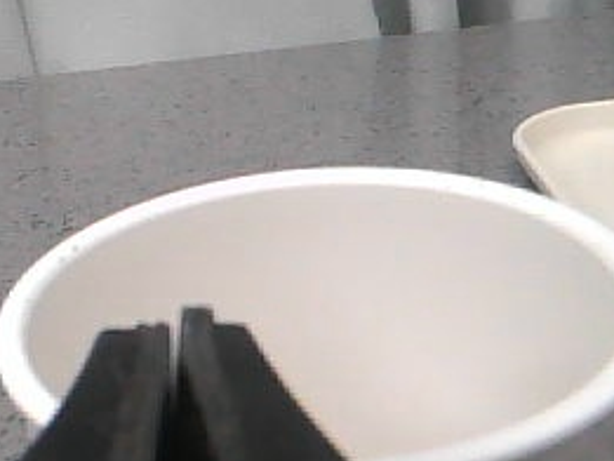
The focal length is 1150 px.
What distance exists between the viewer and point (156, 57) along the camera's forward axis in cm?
62.9

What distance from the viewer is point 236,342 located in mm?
116

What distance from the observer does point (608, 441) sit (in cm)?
14.4

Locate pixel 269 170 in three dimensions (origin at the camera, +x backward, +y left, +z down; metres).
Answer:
(-0.465, 0.015, -0.024)

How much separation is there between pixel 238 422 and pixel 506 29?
551 mm

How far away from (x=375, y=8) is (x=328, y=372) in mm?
450

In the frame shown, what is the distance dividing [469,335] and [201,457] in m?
0.117

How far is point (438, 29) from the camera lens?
0.648 meters

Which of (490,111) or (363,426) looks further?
(490,111)

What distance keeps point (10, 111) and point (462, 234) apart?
0.403 m

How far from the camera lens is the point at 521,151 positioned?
1.395ft

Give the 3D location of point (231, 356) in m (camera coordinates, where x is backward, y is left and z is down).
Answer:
(-0.112, 0.007, 0.012)

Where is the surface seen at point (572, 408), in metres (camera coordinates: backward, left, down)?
(-0.142, -0.031, 0.020)

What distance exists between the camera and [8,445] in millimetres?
297

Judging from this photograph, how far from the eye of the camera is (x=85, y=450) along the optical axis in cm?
9.0

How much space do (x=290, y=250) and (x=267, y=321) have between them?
0.047ft

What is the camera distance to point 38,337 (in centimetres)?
17.9

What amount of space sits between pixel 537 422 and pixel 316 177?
8.4 centimetres

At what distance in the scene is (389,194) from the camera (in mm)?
210
